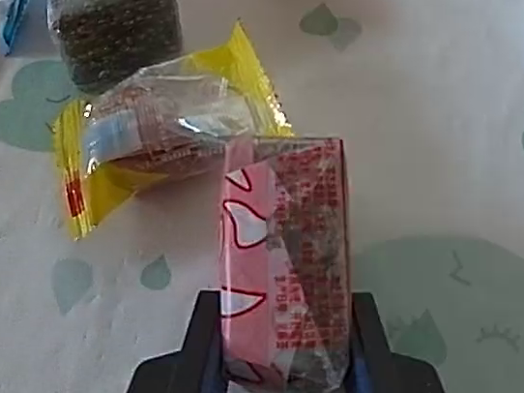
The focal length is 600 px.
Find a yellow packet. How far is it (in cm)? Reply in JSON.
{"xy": [172, 121], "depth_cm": 13.7}
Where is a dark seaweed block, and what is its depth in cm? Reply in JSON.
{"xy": [112, 12], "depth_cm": 15.7}
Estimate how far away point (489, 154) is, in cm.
15.2
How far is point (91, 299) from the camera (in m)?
0.137
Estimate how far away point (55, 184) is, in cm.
15.5
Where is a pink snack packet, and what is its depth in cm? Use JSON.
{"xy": [284, 287], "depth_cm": 10.6}
